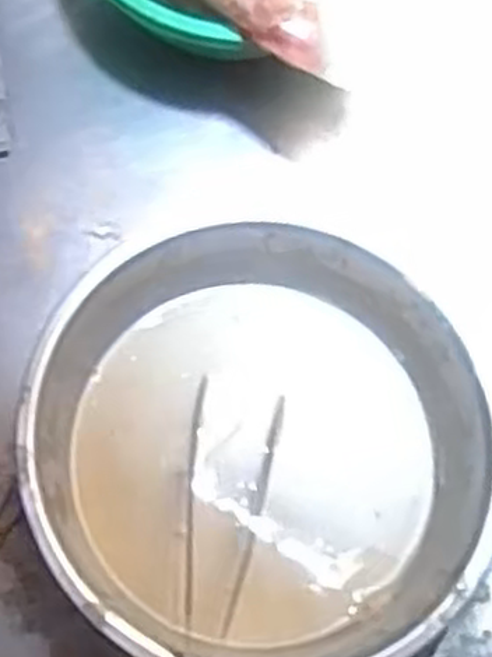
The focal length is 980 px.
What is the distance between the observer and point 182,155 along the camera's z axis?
734 millimetres

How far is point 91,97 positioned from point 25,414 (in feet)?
1.012

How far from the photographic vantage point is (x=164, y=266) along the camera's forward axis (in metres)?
0.619

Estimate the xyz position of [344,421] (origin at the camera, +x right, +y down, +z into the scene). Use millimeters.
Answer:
(64, 61, 660)

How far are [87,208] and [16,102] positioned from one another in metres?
0.108

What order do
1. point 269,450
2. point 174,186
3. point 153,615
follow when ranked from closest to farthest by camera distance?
point 153,615 < point 269,450 < point 174,186

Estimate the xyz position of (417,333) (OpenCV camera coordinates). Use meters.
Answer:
(0.103, 0.003, 0.604)

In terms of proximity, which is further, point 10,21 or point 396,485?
point 10,21

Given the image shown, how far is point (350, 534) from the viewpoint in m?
0.627

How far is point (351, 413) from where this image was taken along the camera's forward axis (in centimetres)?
66.2

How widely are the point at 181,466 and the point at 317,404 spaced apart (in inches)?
4.05

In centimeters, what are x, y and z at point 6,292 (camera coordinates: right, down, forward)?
(-17.3, -2.6, 70.1)

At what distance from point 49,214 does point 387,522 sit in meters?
0.324

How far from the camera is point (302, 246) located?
24.13 inches

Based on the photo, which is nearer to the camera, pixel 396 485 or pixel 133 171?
pixel 396 485

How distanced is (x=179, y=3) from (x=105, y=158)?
12.6 cm

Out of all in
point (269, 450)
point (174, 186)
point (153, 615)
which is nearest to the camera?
point (153, 615)

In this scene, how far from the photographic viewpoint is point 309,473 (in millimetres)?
640

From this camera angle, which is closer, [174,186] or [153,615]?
[153,615]

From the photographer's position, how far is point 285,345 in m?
0.665

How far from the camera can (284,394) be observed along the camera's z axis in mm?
656

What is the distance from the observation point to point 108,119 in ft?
2.449

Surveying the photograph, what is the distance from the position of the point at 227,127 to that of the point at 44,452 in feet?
0.984
